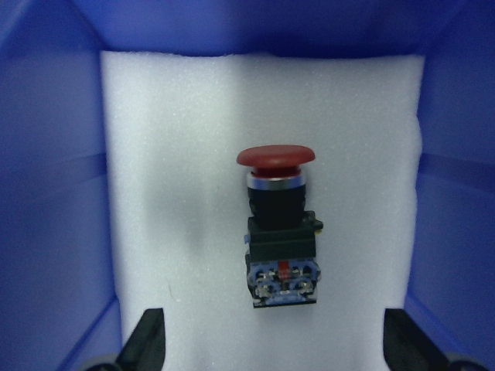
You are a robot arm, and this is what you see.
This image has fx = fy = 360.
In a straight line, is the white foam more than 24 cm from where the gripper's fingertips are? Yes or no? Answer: no
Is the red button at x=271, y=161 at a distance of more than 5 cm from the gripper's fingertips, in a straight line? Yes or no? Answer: yes
